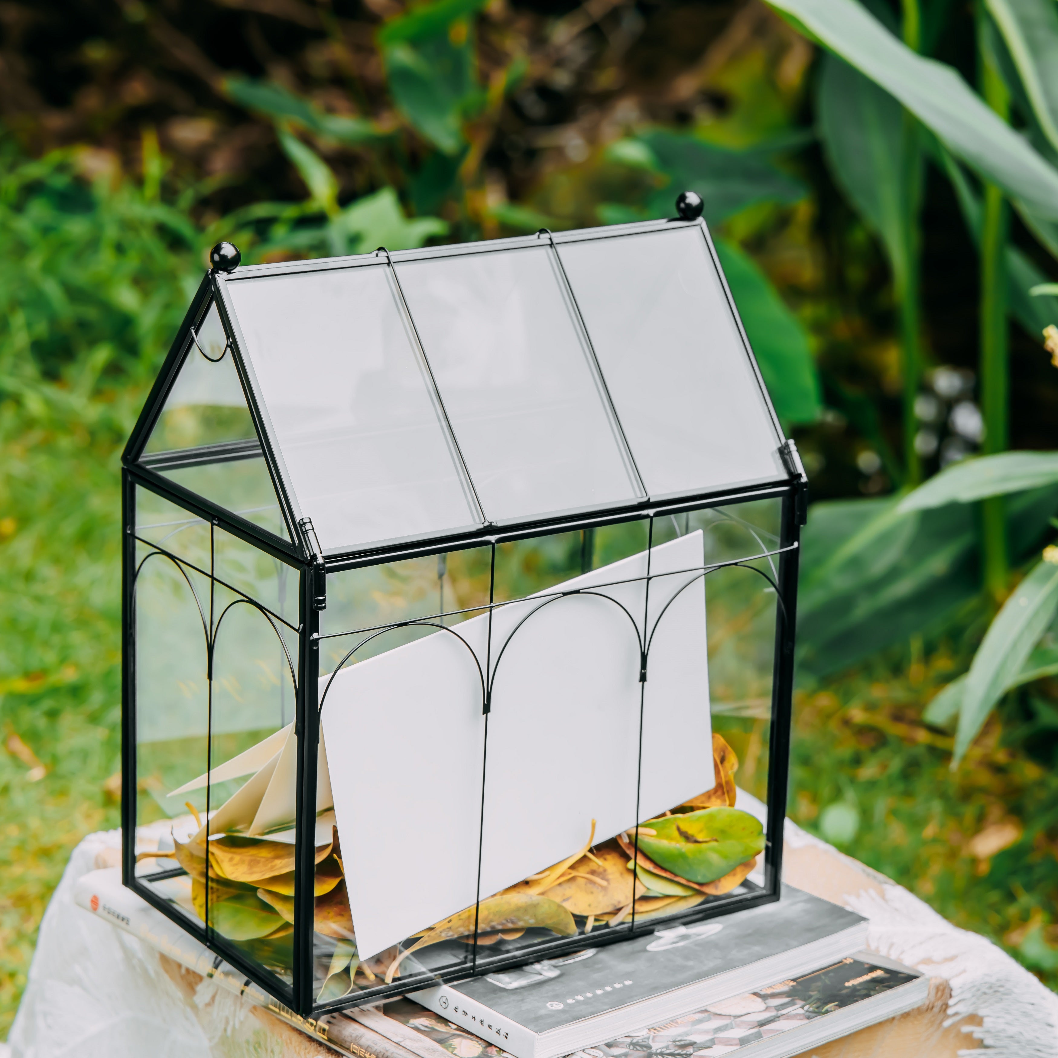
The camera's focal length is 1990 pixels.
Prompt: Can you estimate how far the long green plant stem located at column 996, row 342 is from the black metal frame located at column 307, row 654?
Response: 82 cm

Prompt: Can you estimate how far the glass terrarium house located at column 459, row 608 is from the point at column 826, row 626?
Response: 62 cm

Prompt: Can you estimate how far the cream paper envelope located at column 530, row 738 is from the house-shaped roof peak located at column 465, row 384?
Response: 15 cm

